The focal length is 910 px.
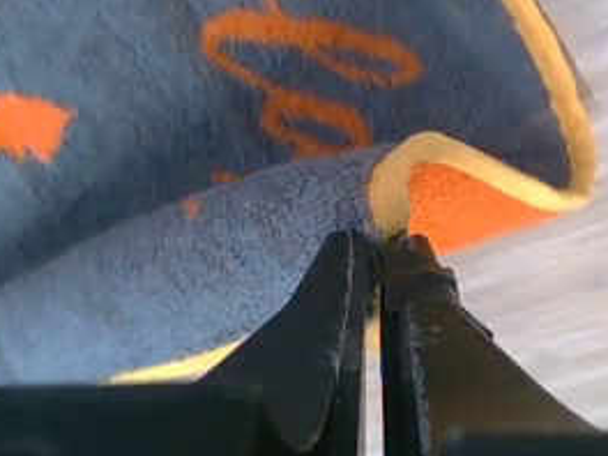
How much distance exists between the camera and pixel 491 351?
0.09 m

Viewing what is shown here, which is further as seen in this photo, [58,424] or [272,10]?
[272,10]

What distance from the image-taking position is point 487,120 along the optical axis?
212 mm

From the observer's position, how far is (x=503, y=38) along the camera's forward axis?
0.20 m

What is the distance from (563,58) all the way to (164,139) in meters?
0.11

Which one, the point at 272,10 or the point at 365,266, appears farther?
the point at 272,10

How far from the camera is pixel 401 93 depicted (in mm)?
216

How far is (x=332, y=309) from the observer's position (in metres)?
0.11

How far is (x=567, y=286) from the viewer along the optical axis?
0.791 ft

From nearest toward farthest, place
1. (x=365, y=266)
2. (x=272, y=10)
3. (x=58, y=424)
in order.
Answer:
(x=58, y=424) → (x=365, y=266) → (x=272, y=10)

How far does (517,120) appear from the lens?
210mm

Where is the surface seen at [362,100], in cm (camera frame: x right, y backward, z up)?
(1.5, -22.0, 3.2)

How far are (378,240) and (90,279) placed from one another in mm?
120

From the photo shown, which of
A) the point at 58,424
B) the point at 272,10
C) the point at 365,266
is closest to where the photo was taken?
the point at 58,424

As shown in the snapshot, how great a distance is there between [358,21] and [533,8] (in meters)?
0.04

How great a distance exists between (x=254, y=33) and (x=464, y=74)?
0.169 ft

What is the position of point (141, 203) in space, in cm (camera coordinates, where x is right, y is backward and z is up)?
(-4.6, -26.3, 0.7)

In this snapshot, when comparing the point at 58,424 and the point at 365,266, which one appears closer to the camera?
the point at 58,424

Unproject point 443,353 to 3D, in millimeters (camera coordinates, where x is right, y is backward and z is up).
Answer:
(14, -93, -13)

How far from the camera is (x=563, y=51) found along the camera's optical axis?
19.7 cm

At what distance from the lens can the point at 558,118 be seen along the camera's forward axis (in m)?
0.21

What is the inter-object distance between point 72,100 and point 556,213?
0.426 ft

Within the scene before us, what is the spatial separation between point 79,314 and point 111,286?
0.02 meters
